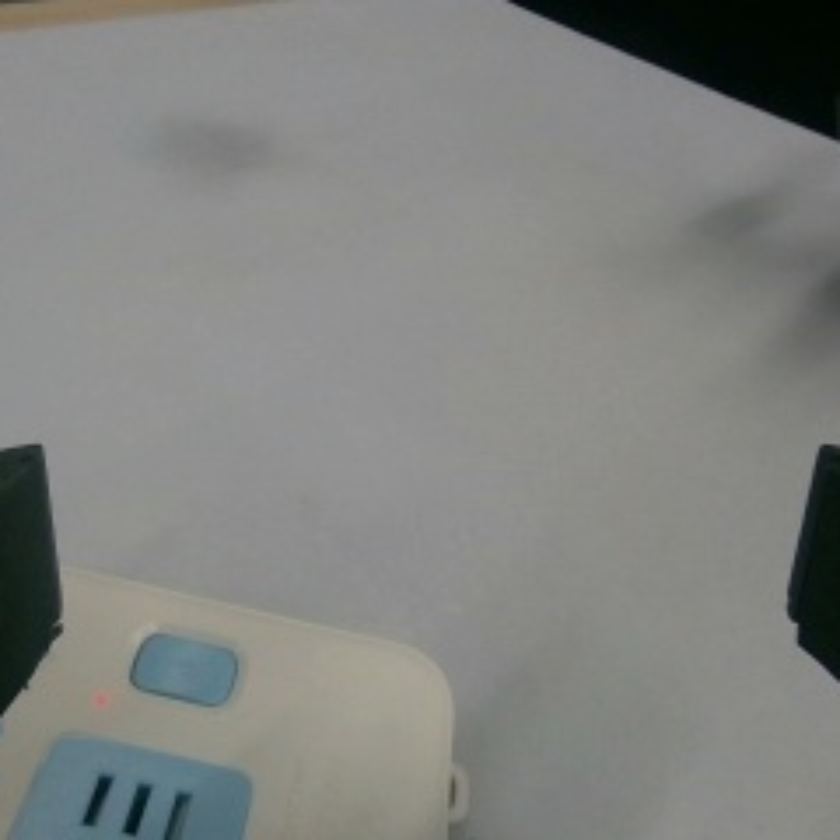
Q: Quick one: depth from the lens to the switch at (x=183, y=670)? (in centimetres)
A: 14.0cm
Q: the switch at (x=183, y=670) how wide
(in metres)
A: 0.011m
